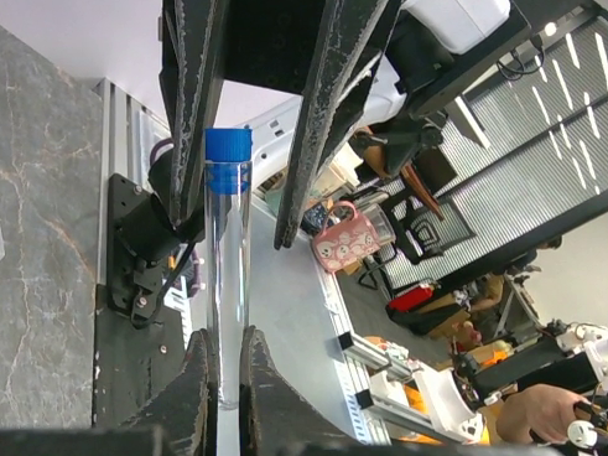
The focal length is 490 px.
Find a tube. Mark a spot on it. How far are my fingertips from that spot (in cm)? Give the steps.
Where the fingertips would meet: at (231, 338), depth ≈ 14.9 cm
Tube: at (228, 145), depth ≈ 12.4 cm
Forward = object depth − fingertip depth = 12.4 − 14.9 = -2.5 cm
Right of the fingertips ≈ -0.1 cm
Down from the fingertips ≈ -5.2 cm
Straight-line distance = √(forward² + right² + down²) = √((-2.5)² + (-0.1)² + (-5.2)²) = 5.8 cm
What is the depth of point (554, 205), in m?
3.835
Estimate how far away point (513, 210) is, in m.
3.975
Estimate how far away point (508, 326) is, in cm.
447.4
